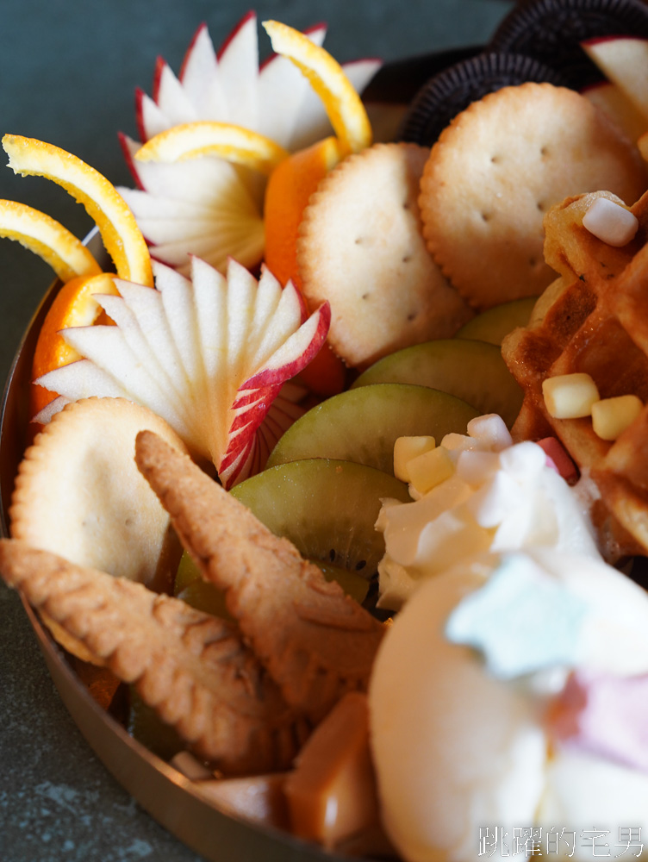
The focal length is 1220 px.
Input: Relative to the camera, is the biscuit stick at (267,587) farther off than the orange slice at (284,240)? Return a boolean.
Output: false
Input: Along the viewing direction, how far away is the round cracker at (375,257), in inches? Leave out the unit.
Output: 11.8
Input: How far does the camera sit from the oreo cookie at (468,91), in inches? Leave out the unit.
Output: 12.3
Input: Tell me how much more distant the spot at (539,349) is than the spot at (183,718). Measure in inches. Leave out the unit.
Output: 1.8
Input: Find the depth of the kiwi slice at (371,424). Measure in inches. Leave out the unit.
Output: 10.7
